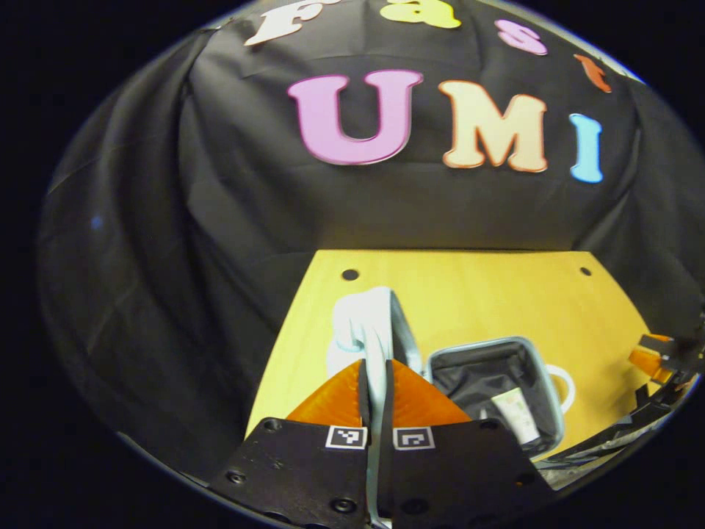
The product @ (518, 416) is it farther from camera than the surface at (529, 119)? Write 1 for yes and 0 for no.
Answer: 0
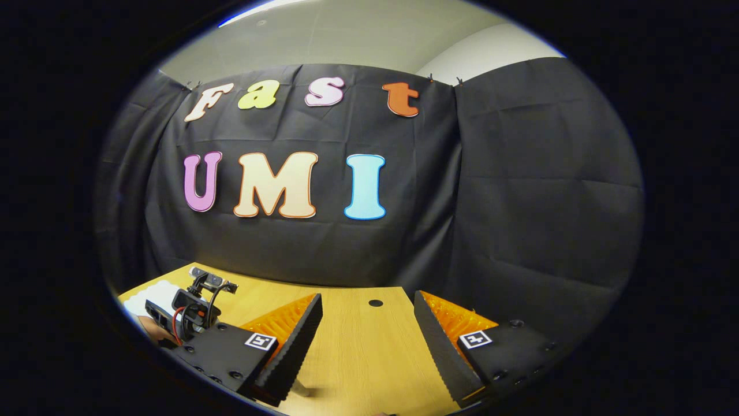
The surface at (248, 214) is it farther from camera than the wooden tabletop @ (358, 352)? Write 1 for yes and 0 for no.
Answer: 1
